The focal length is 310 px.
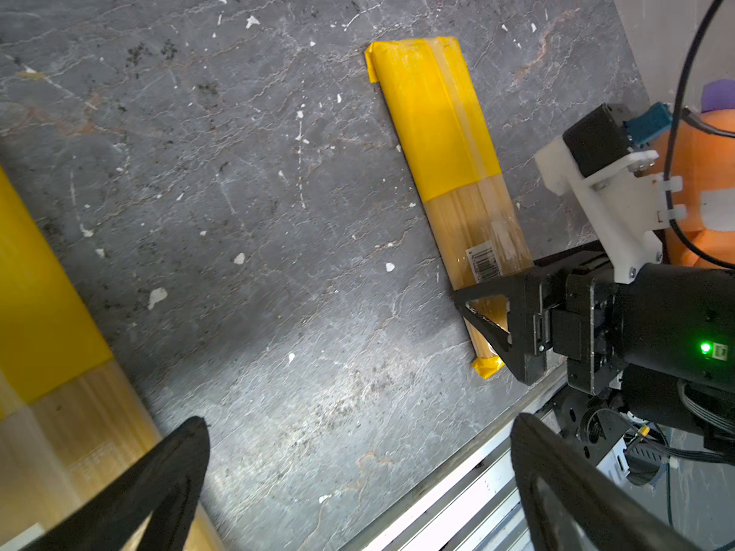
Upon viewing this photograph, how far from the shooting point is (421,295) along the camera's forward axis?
25.9 cm

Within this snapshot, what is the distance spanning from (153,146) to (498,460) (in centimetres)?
34.5

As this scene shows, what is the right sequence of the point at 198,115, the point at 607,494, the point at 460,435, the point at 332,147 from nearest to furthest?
the point at 607,494, the point at 198,115, the point at 332,147, the point at 460,435

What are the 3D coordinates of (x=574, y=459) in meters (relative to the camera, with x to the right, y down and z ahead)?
(0.049, 0.040, 0.075)

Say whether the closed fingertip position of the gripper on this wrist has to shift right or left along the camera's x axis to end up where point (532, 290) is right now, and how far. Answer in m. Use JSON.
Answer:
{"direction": "right", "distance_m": 0.097}

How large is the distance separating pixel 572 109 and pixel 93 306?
48.1 centimetres

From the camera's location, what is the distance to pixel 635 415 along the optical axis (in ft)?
1.042

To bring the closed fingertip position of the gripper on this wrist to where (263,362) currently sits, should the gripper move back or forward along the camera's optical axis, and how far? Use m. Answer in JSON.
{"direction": "forward", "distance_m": 0.111}

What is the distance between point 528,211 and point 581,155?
14.2 cm

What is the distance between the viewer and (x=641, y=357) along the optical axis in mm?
176

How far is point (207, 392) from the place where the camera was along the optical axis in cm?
19.3

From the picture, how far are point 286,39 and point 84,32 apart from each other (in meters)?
0.128

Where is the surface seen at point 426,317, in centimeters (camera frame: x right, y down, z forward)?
(4.9, 3.1, 25.8)

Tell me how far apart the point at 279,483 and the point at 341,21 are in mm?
333

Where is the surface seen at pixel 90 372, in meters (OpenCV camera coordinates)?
(-0.140, 0.046, 0.155)

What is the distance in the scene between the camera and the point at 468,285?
260 mm

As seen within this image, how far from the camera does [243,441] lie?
19.8 cm

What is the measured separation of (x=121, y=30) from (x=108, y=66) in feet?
0.085

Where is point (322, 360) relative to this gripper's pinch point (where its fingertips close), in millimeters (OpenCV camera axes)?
(-30, 9, 126)

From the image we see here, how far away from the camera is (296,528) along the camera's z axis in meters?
0.207

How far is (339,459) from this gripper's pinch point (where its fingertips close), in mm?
146

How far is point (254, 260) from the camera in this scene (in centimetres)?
21.0

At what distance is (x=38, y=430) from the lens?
0.469ft

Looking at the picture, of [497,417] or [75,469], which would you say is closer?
[75,469]

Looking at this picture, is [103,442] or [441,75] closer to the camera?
[103,442]

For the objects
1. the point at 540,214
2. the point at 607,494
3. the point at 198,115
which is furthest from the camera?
the point at 540,214

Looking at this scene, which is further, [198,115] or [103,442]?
[198,115]
